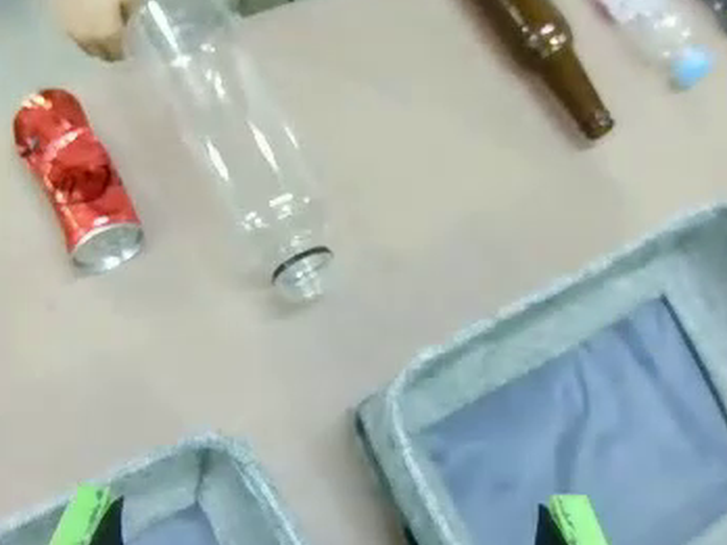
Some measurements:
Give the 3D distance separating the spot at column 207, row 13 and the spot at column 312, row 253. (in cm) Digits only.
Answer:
20.1
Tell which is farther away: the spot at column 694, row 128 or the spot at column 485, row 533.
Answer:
spot at column 694, row 128
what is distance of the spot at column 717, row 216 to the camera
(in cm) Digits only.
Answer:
46.1
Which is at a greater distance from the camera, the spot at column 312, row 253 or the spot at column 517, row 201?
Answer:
spot at column 517, row 201
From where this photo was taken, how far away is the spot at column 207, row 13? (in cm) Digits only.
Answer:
51.6
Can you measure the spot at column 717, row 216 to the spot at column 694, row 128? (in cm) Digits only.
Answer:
17.4
